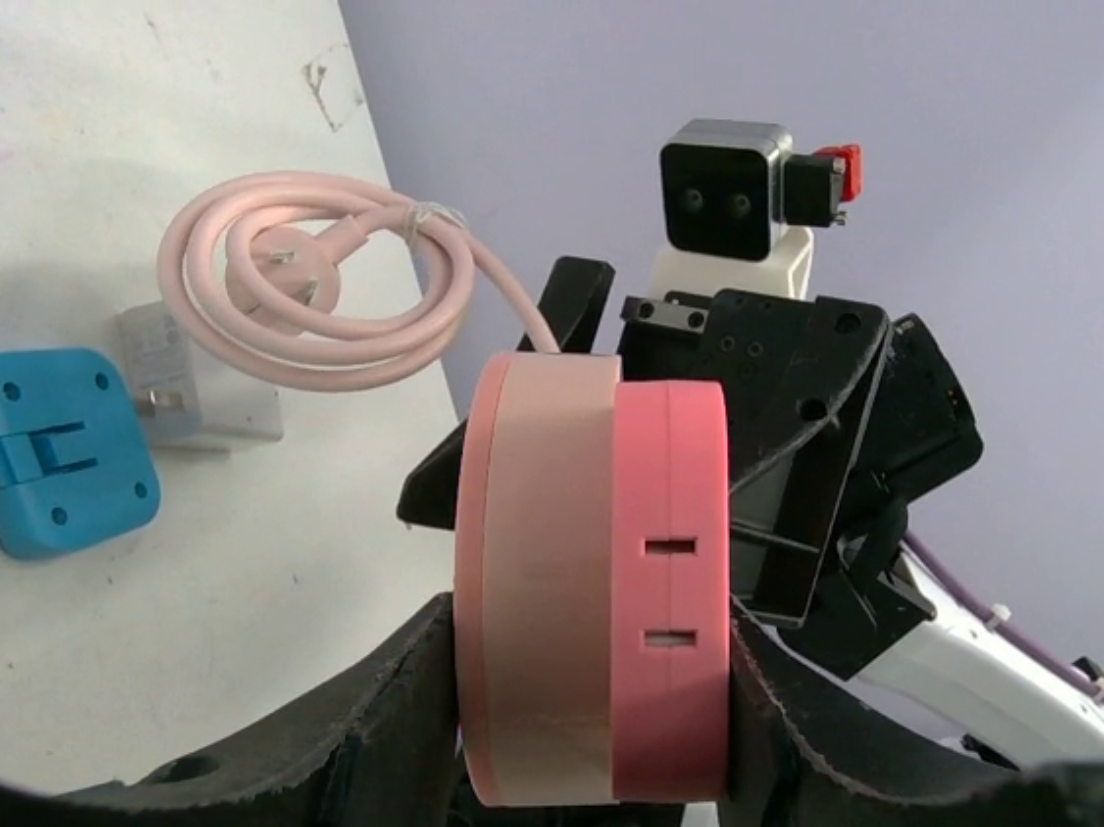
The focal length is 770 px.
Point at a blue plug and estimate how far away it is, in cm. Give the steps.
Location: (73, 465)
Opposite edges: (76, 349), (76, 549)
Size in pixels = 549 − 349 = 200 px
True size ≈ 6.8 cm
Depth = focal length × true size / size in pixels = 770 × 6.8 / 200 = 26.2 cm
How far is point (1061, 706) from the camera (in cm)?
40.7
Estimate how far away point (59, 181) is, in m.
0.282
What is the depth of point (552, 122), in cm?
65.1
